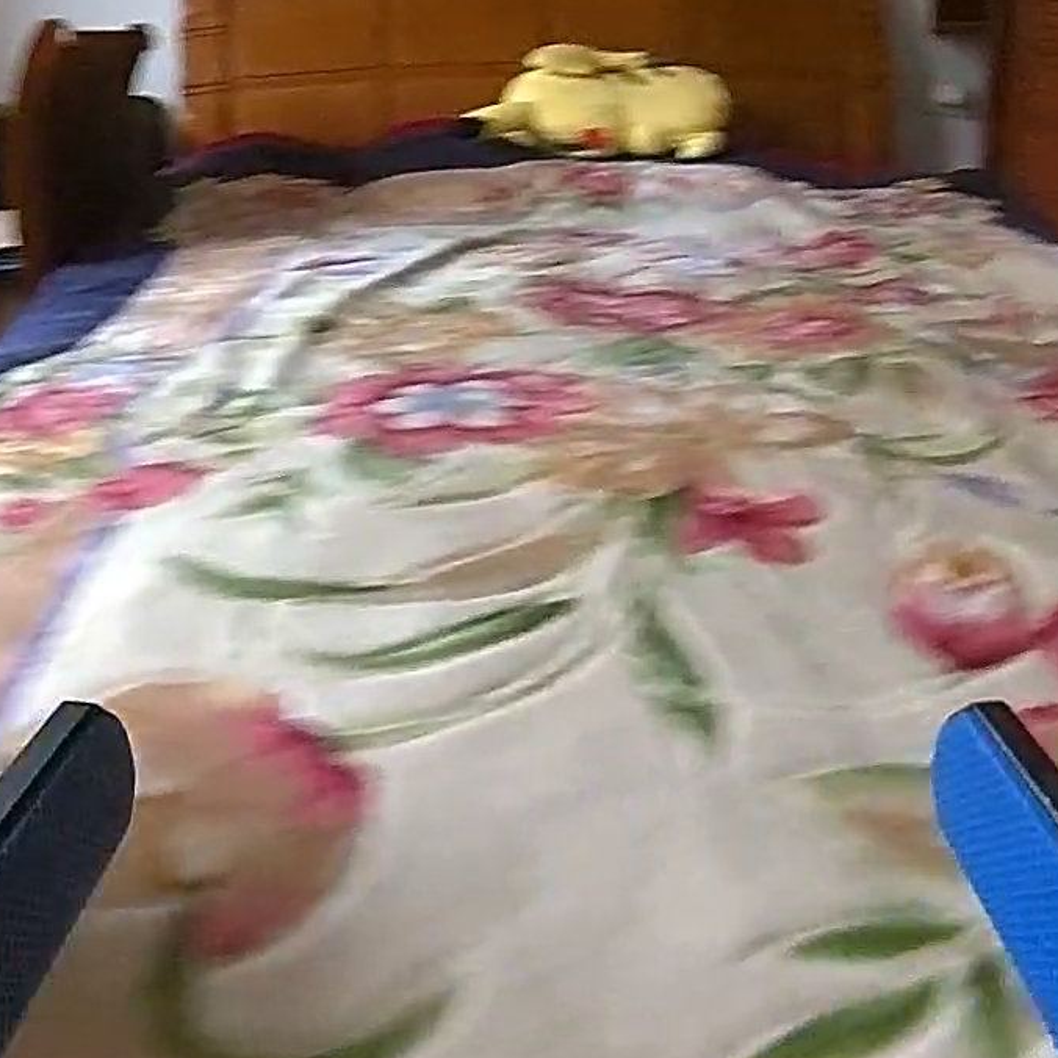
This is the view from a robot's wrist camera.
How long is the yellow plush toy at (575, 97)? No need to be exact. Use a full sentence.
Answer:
Judging from the image, the yellow plush toy at (575, 97) is about 0.4 m long.
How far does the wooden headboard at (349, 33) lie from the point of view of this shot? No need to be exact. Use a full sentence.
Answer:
The camera sees the wooden headboard at (349, 33) at a depth of 1.6 m.
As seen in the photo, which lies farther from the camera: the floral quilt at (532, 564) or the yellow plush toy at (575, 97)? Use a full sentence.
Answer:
Comparing the floral quilt with the yellow plush toy at (575, 97), the object at greater depth is the yellow plush toy.
